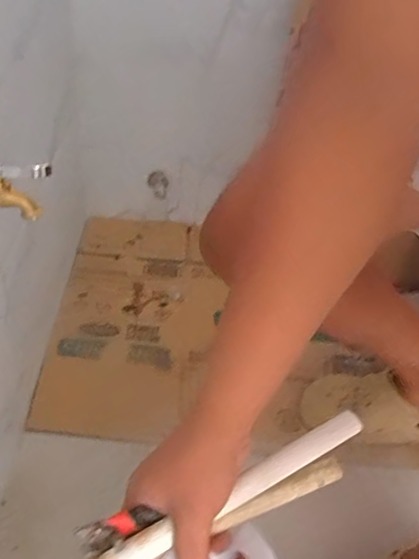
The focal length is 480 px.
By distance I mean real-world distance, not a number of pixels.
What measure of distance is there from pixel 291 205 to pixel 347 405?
0.583 metres

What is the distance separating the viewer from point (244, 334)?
1.129 ft

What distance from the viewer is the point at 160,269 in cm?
108.5

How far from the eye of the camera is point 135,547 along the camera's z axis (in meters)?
0.353

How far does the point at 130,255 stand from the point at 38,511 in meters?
0.590

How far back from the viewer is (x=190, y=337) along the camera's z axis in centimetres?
94.4

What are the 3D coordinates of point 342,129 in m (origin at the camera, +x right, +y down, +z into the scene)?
(0.076, -0.087, 0.294)

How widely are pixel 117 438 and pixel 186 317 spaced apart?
0.956 ft

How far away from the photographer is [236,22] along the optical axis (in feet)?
2.926

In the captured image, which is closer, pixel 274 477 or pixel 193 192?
pixel 274 477

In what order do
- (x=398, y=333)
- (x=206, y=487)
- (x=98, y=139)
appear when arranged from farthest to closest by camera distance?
(x=98, y=139) → (x=398, y=333) → (x=206, y=487)

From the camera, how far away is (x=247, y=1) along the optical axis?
877mm

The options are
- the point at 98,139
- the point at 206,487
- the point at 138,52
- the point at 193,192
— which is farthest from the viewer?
the point at 193,192

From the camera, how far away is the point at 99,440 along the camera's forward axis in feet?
2.519

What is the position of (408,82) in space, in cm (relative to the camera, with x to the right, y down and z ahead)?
(10.6, -10.7, 27.9)

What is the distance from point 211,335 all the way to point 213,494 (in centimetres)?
59.6

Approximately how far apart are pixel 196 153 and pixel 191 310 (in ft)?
1.238

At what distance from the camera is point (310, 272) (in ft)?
1.124

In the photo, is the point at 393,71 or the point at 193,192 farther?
the point at 193,192

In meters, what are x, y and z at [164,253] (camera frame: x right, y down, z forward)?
(-0.109, -0.060, 1.125)

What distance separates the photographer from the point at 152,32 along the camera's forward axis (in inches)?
35.98

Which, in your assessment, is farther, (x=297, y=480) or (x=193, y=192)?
(x=193, y=192)

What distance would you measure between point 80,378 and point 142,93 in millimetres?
601
